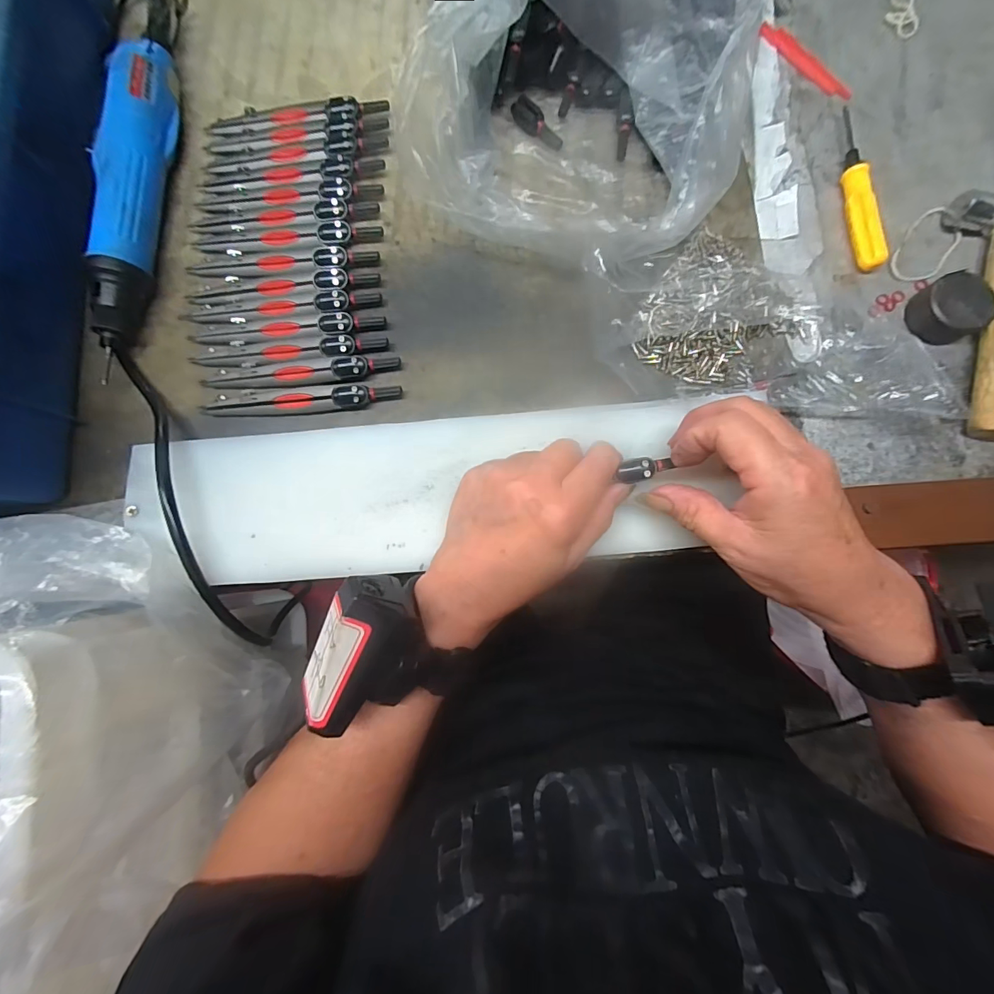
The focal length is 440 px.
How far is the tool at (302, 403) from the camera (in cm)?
28.0
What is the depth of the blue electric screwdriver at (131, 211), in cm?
28.6
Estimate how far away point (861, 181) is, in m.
0.283
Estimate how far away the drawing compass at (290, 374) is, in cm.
28.2
